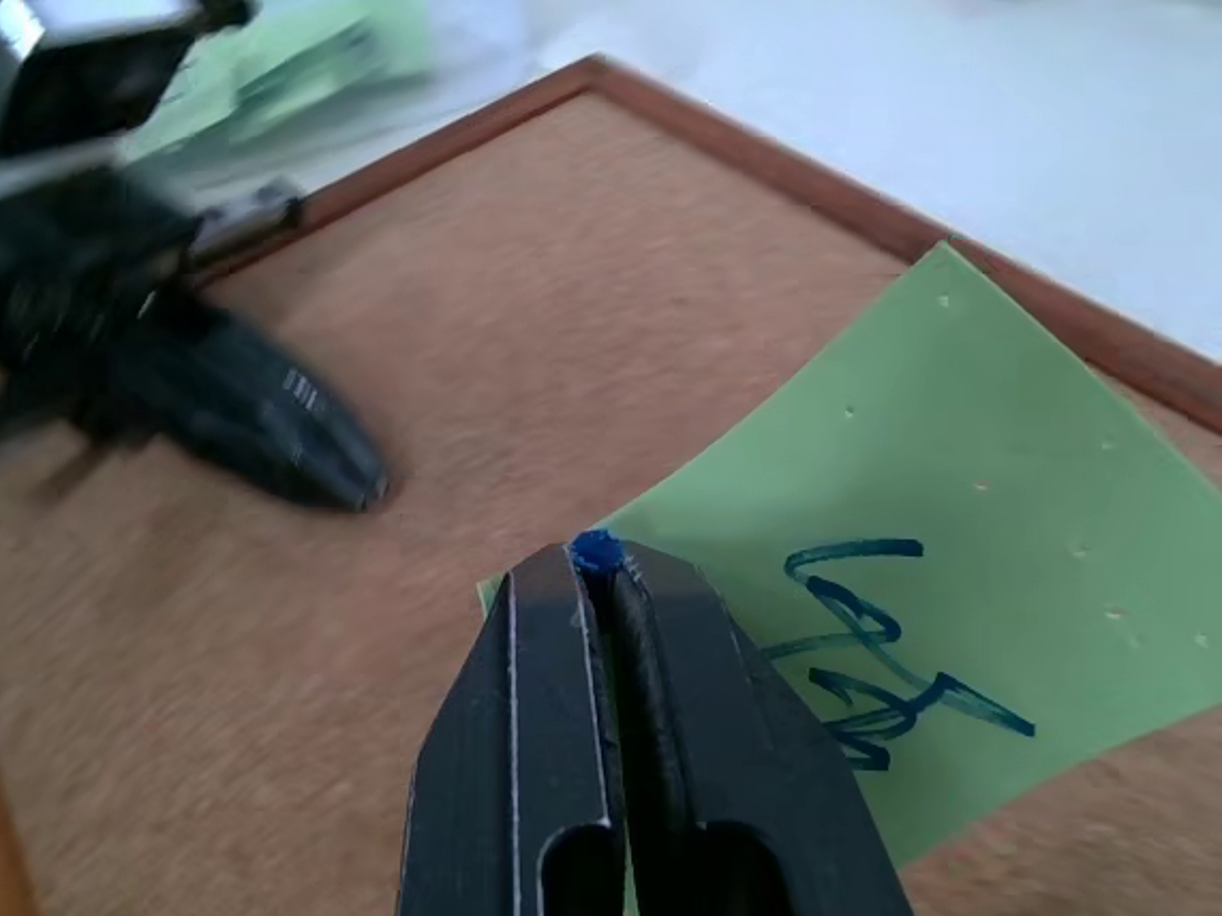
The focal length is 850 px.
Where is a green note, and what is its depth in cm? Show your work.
Location: (1039, 533)
Edge pixels: (797, 374), (1114, 743)
Span in the image = √((1114 − 797)² + (743 − 374)²) = 486 px
Real span ≈ 5.3 cm
Depth = focal length × real span ÷ span in the image = 850 × 5.3 ÷ 486 = 9.3 cm
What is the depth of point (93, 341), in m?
0.193
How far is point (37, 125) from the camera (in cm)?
16.5
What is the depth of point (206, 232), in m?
0.225
